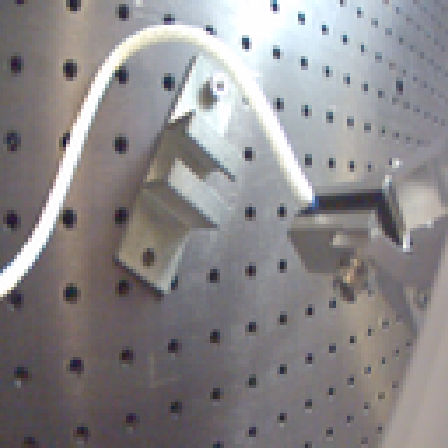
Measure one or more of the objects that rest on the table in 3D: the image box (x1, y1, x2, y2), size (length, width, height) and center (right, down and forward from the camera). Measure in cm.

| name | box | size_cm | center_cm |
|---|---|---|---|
| metal bracket | [119, 56, 238, 294] | [8.7, 2.9, 2.8] | [-1.5, -2.0, 16.6] |

